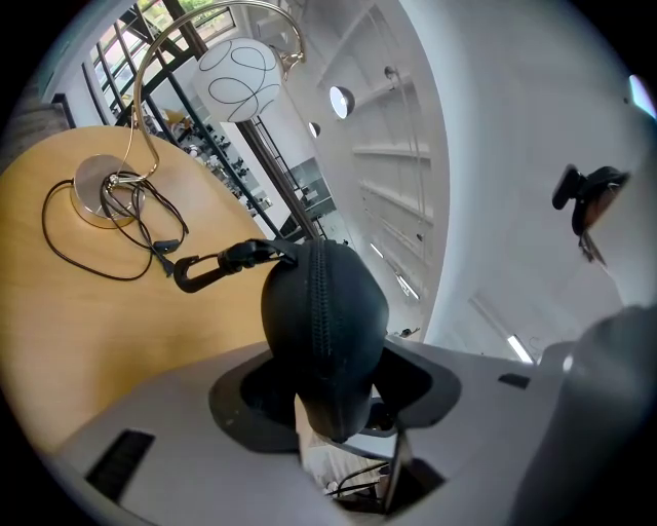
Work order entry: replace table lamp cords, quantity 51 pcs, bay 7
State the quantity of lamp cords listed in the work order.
51 pcs

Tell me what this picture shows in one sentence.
A gripper holds a small black zippered case with a clip beside a light wooden table, where a lamp and its coiled black cord sit in a bright indoor space.

Please verify whether the lens is less than 4.1 inches from the case at pixel x=322, y=330. (yes/no)
yes

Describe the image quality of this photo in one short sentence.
The photo has strong fisheye distortion with dark, rounded corners.

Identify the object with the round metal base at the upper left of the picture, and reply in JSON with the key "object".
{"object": "lamp"}

depth of the black clip at pixel x=195, y=272
roughly 11 inches

